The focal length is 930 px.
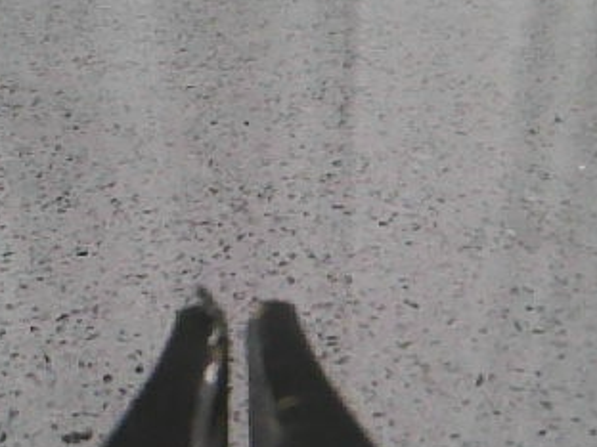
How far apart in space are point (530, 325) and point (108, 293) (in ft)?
0.34

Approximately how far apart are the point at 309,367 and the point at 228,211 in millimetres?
180

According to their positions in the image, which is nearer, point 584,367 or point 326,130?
point 584,367

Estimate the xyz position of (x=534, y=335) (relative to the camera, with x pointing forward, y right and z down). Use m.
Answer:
(0.232, 0.055, 0.026)

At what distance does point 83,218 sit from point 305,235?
65 mm

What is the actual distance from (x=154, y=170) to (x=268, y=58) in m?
0.09

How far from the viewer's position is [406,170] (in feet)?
0.96

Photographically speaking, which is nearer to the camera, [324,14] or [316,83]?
[316,83]

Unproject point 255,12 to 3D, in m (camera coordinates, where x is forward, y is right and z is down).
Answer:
(0.403, -0.019, -0.092)

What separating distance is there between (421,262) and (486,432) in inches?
2.29

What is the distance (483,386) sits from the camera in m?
0.22

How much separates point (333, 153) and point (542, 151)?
6.5 centimetres

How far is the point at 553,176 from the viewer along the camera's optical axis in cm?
29.1

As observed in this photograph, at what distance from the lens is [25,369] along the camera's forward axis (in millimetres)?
219

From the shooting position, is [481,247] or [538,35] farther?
[538,35]

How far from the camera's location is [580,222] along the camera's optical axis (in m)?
0.27

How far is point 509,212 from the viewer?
274 mm

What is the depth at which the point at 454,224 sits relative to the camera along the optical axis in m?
0.27

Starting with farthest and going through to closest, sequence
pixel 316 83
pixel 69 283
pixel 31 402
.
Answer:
1. pixel 316 83
2. pixel 69 283
3. pixel 31 402

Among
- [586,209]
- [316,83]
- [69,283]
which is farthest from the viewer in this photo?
[316,83]

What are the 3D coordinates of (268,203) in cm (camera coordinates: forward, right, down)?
(27.7, -0.9, -0.6)

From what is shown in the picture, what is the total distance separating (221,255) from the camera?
0.26 m

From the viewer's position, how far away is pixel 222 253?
0.26 m
